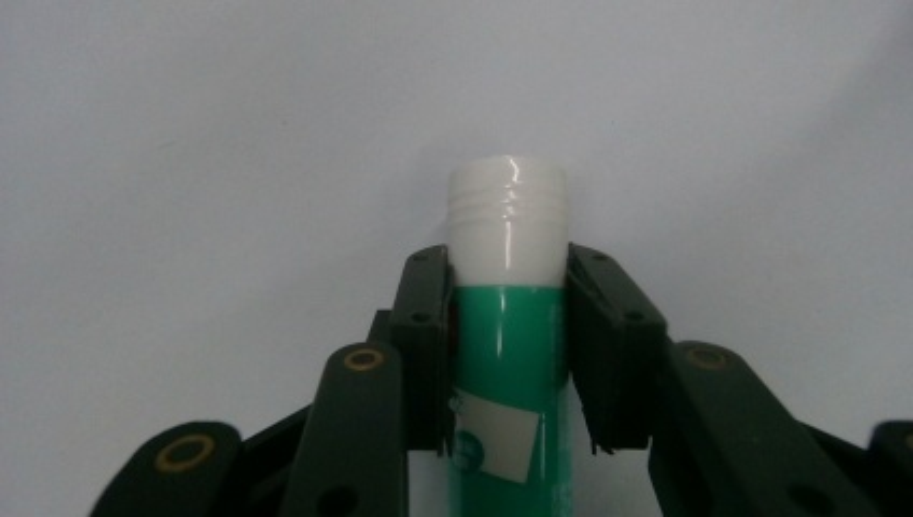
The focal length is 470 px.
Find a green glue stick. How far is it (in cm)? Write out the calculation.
Location: (509, 197)
Edges: (460, 336), (563, 335)
Apparent size = sqrt((563 - 460)^2 + (336 - 335)^2) = 103 px
True size: about 1.7 cm
Depth = focal length * true size / apparent size = 470 * 1.7 / 103 = 7.8 cm
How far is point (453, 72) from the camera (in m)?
0.128
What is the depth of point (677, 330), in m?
0.115
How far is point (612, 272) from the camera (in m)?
0.083
